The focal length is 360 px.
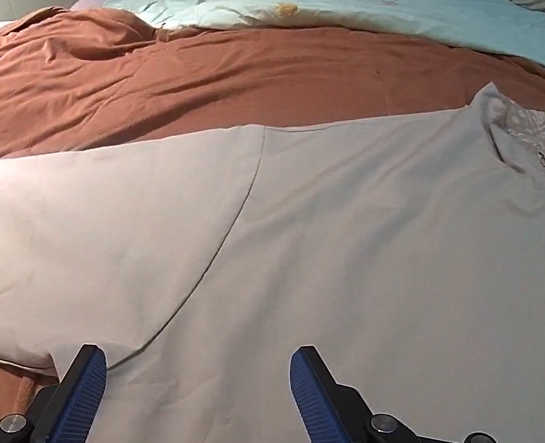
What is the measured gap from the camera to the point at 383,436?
0.073 meters

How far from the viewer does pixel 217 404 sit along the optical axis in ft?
0.677

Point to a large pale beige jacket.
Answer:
(351,238)

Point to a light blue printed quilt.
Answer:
[379,15]

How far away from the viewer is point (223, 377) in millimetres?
221

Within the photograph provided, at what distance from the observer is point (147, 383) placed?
214mm

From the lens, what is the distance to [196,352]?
23.3cm

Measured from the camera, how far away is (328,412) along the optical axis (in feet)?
0.280

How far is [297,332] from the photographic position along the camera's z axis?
23.5 cm

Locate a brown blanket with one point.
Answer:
(84, 78)
